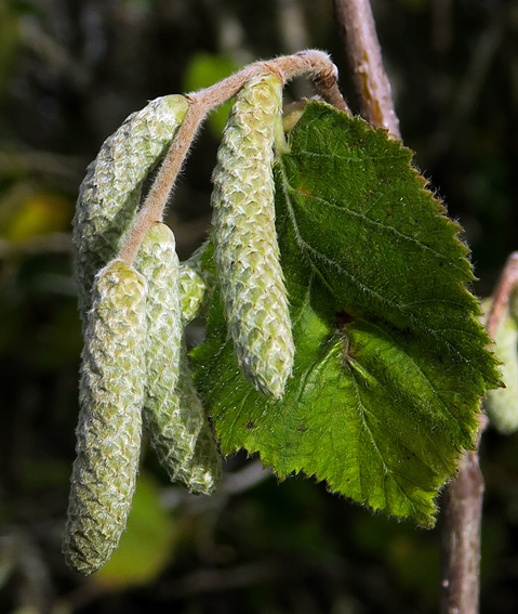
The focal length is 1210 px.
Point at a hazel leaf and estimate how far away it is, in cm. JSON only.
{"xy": [362, 327], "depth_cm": 10.5}
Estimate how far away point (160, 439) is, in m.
0.098
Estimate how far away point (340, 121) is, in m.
0.099
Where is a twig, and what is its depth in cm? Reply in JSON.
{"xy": [211, 102], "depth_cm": 9.5}
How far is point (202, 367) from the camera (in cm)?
10.4
